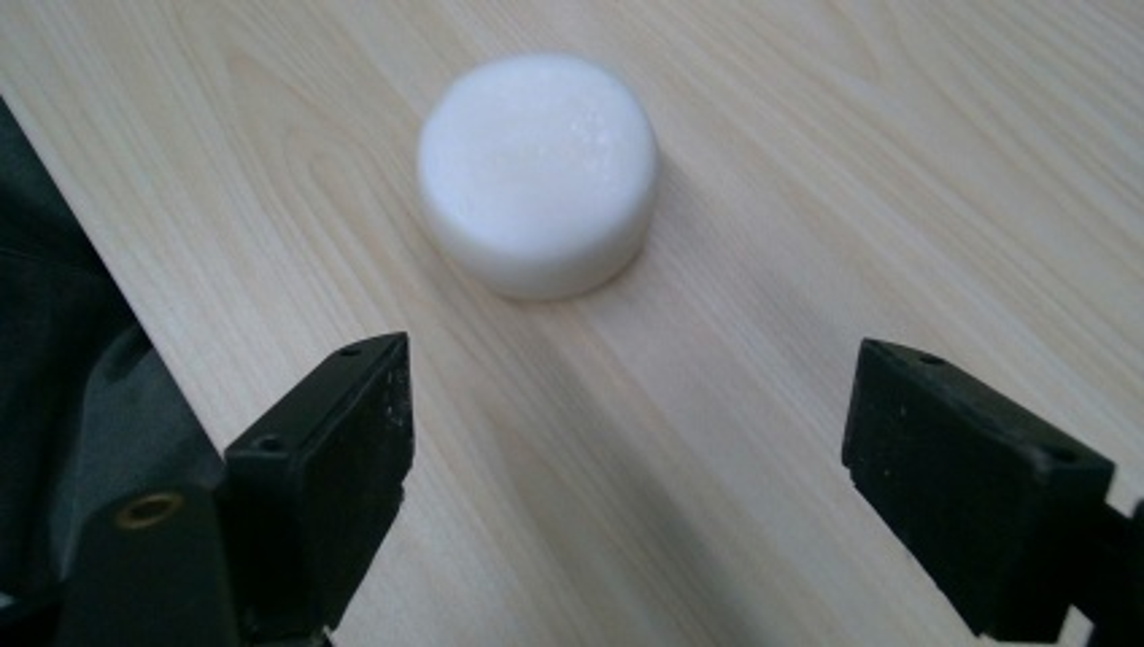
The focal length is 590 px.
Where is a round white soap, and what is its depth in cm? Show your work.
Pixel: (538, 168)
Opposite edges: (538, 55), (538, 297)
Span in pixels = 297 - 55 = 242 px
True span: about 6.7 cm
Depth = focal length * true span / span in pixels = 590 * 6.7 / 242 = 16.3 cm
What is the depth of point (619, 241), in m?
0.15
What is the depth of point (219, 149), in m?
0.19
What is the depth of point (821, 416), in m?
0.17
